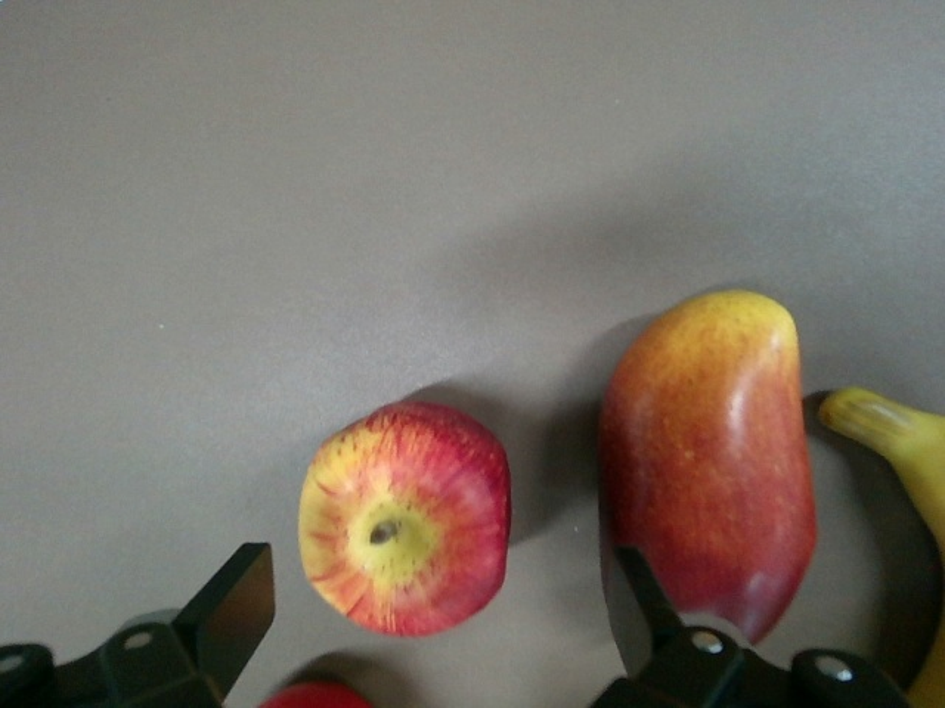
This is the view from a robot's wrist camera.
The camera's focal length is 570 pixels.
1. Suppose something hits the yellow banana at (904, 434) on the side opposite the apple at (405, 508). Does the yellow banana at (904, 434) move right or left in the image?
left
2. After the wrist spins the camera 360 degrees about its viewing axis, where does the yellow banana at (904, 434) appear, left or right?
right
